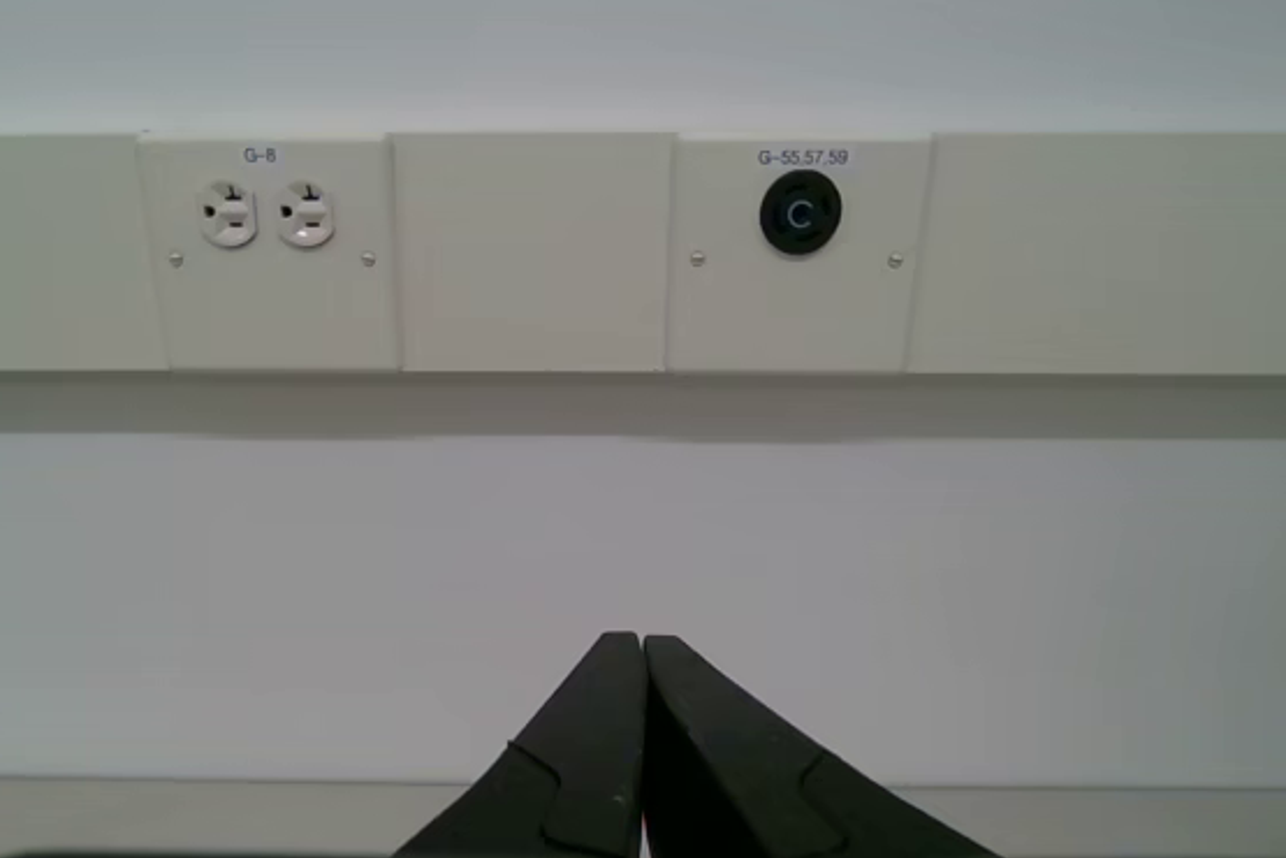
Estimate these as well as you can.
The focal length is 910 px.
<question>The round black port at <800, 207> — how wide is it in reality (cm)? Just the number.</question>
<answer>4.0</answer>
